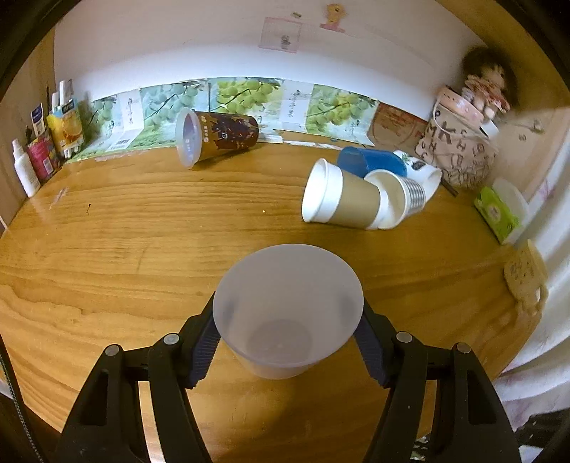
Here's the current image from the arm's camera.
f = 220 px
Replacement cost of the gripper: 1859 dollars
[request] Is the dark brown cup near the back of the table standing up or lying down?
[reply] It is lying on its side.
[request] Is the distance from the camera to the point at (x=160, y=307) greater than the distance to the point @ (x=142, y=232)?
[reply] no
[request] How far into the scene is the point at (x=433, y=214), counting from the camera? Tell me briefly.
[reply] Roughly 314 millimeters from the viewpoint.
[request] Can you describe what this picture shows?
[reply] A black two-fingered gripper holds a pale, rounded cup-like object over a wooden table, with several cups lying on their sides and a doll and other small items toward the back.
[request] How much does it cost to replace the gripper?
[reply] 1859 dollars
